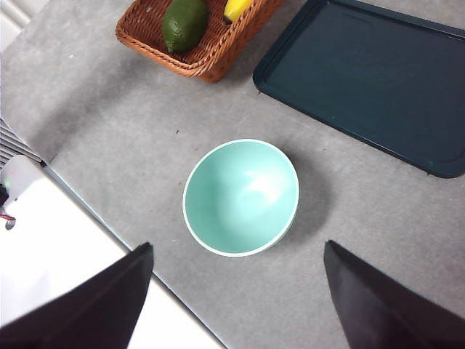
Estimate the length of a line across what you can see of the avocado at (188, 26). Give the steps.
Actual size ≈ 6.3 cm
Opposite edges: (161, 26), (206, 26)
Size in pixels = 206 - 161 = 45 px
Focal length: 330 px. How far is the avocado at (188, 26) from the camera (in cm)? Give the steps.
Distance = focal length × actual size / size in pixels = 330 × 6.3 / 45 = 46.2 cm
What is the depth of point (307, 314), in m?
0.31
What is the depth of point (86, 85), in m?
0.54
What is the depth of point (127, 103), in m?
0.49
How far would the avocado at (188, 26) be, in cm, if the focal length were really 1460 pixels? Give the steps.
Distance = focal length × actual size / size in pixels = 1460 × 6.3 / 45 = 204.4 cm
